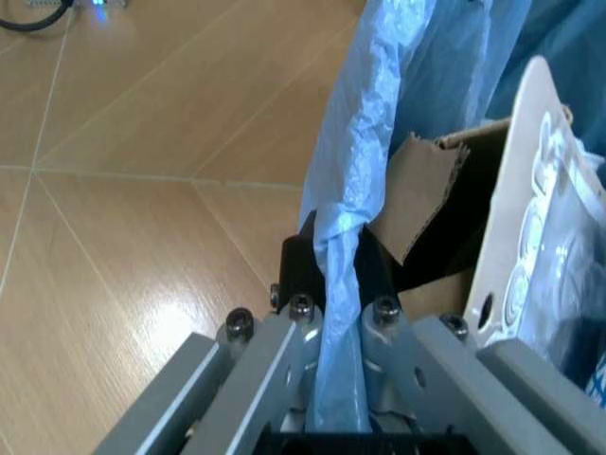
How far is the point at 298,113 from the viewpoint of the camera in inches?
17.97

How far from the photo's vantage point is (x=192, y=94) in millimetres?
439

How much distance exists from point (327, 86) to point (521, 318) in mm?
429

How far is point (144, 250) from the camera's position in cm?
37.6

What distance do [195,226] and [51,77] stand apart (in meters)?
0.253

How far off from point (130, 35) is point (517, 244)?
524 mm

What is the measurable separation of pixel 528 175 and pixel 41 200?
0.476m

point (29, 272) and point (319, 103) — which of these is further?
point (319, 103)

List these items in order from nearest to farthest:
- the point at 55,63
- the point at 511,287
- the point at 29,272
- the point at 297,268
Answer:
the point at 511,287 → the point at 297,268 → the point at 29,272 → the point at 55,63

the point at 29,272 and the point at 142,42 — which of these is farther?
the point at 142,42

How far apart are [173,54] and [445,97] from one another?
0.431m

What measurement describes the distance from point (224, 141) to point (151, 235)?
0.134m

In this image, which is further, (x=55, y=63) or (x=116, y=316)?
(x=55, y=63)

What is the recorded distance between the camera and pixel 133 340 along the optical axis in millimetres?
350

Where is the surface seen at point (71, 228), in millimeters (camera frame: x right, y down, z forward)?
(-277, 0, 370)

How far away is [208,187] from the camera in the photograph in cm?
40.8

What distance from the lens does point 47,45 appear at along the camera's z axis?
423 millimetres

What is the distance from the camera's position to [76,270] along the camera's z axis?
1.179 ft

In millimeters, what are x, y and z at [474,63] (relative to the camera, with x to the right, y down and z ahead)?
(68, -49, 120)

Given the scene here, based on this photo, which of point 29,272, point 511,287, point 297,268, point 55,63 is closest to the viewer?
point 511,287

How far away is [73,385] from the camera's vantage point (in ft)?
1.086

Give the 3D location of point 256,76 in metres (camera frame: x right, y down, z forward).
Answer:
(-0.067, -0.171, 0.462)

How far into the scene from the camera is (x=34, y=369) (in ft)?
1.081
